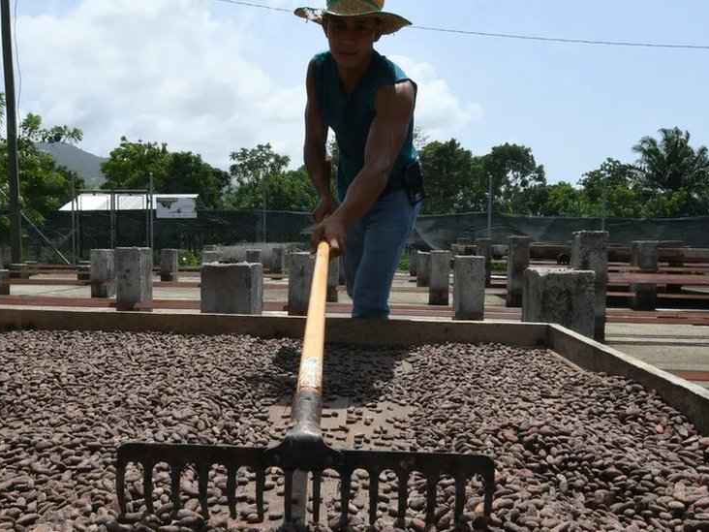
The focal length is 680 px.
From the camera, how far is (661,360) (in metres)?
5.50

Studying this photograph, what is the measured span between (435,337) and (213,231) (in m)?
13.7

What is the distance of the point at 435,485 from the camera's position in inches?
63.3

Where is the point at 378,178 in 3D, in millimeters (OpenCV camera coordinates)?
(112, -416, 3253)

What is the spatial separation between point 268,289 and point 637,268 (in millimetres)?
5272

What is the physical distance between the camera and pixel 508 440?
229 centimetres

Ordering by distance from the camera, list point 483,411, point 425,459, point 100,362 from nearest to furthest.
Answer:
point 425,459 < point 483,411 < point 100,362

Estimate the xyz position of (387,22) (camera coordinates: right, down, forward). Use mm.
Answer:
(169, -1241, 3480)

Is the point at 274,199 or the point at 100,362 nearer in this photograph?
the point at 100,362

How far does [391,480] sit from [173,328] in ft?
7.92

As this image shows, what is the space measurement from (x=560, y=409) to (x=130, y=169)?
1705 inches

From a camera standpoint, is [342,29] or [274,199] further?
[274,199]

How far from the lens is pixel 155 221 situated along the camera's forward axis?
1687 centimetres

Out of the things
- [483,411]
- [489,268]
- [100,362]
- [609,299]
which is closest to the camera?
[483,411]

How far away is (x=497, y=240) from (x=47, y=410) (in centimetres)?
1524

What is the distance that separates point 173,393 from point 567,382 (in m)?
1.68

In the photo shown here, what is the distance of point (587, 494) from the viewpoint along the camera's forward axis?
1.95m

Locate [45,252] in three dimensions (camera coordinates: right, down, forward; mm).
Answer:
(-7843, -345, 16892)

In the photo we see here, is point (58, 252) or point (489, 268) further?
point (58, 252)

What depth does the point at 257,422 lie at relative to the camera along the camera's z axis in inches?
96.7

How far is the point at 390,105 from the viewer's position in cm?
334

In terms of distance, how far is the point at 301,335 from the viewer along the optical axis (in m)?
3.97

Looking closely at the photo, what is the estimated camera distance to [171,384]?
9.34 feet
